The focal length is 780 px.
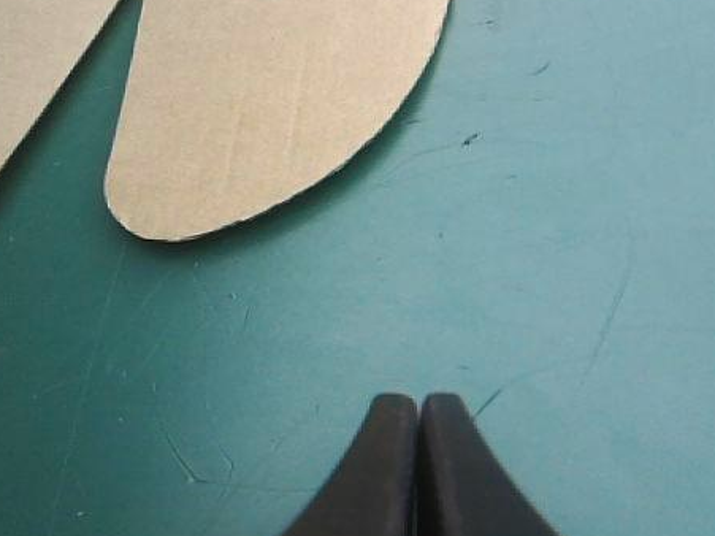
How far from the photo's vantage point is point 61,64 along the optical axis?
0.237 metres

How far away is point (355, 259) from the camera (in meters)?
0.215

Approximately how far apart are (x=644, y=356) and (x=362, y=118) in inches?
4.07

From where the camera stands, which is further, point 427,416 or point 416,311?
point 416,311

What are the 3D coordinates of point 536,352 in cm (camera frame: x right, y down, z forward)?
(4.8, 2.3, 20.7)

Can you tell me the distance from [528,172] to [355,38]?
0.067 metres

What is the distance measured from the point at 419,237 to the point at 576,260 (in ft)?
0.144

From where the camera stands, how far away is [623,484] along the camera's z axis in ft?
0.645

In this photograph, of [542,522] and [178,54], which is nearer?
[542,522]

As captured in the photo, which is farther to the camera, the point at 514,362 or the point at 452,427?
the point at 514,362

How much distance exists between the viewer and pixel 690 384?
202mm

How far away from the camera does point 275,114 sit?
23.1cm

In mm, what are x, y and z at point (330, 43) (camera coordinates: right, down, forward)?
(-8, -68, 237)

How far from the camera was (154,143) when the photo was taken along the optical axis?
0.755 ft

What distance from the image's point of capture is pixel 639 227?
0.215m

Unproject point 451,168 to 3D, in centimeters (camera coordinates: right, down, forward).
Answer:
(2.7, -2.8, 22.2)

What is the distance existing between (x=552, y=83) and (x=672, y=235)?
0.057m

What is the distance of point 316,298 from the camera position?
0.697 ft

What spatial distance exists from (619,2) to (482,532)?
0.199 metres

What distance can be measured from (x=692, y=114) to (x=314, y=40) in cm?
11.4

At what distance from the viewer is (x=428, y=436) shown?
0.336 feet
